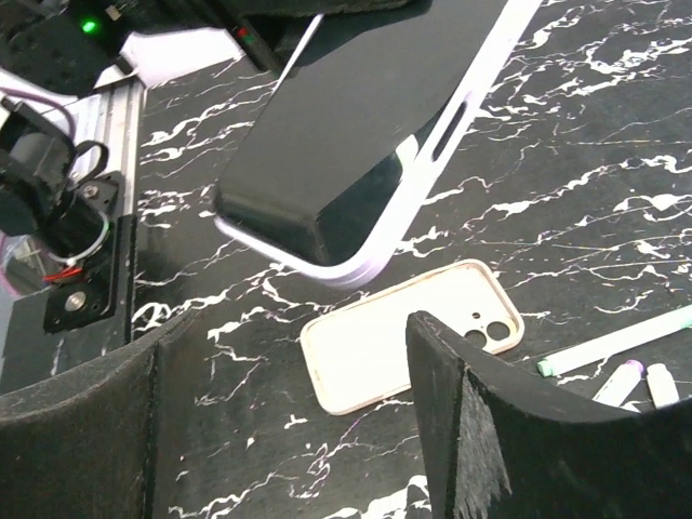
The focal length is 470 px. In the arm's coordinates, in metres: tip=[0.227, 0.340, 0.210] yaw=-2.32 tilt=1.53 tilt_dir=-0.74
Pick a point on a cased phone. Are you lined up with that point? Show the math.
Cased phone: pixel (356, 119)
Going straight down, the gripper lands at: (385, 469)
Gap right in the image ≈ 0.027 m, ignoring height (the point only appears left of the landing spot because of the viewpoint)
Gap up in the image ≈ 0.043 m
Image right, in the arm's axes = (cos(yaw), sin(yaw)) = (cos(-2.32), sin(-2.32)) = (-0.681, -0.732)
Image up, in the arm's axes = (-sin(yaw), cos(yaw)) = (0.732, -0.681)
Move = gap right × image right + gap up × image up = 0.027 × (-0.681, -0.732) + 0.043 × (0.732, -0.681) = (0.013, -0.049) m
Target = tip + move = (0.227, 0.340) + (0.013, -0.049) = (0.240, 0.291) m
Length of the move = √(0.013² + (-0.049)²) = 0.051 m
Lined up (within 0.02 m)? 0.051 ≥ 0.02, so no
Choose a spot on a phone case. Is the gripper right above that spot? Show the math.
Phone case: pixel (395, 222)
Going straight down, the gripper lands at: (385, 469)
Gap right in the image ≈ 0.034 m
Gap up in the image ≈ 0.006 m
Image right, in the arm's axes = (cos(yaw), sin(yaw)) = (cos(-2.32), sin(-2.32)) = (-0.681, -0.732)
Image up, in the arm's axes = (-sin(yaw), cos(yaw)) = (0.732, -0.681)
Move = gap right × image right + gap up × image up = 0.034 × (-0.681, -0.732) + 0.006 × (0.732, -0.681) = (-0.019, -0.029) m
Target = tip + move = (0.227, 0.340) + (-0.019, -0.029) = (0.208, 0.311) m
Length of the move = √((-0.019)² + (-0.029)²) = 0.035 m
Lined up (within 0.02 m)? 0.035 ≥ 0.02, so no
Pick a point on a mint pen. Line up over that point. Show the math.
Mint pen: pixel (627, 335)
Going straight down, the gripper lands at: (385, 469)
Gap right in the image ≈ 0.167 m
Gap up in the image ≈ 0.067 m
Image right, in the arm's axes = (cos(yaw), sin(yaw)) = (cos(-2.32), sin(-2.32)) = (-0.681, -0.732)
Image up, in the arm's axes = (-sin(yaw), cos(yaw)) = (0.732, -0.681)
Move = gap right × image right + gap up × image up = 0.167 × (-0.681, -0.732) + 0.067 × (0.732, -0.681) = (-0.065, -0.168) m
Target = tip + move = (0.227, 0.340) + (-0.065, -0.168) = (0.162, 0.172) m
Length of the move = √((-0.065)² + (-0.168)²) = 0.180 m
Lined up already (within 0.02 m)? 0.180 ≥ 0.02, so no
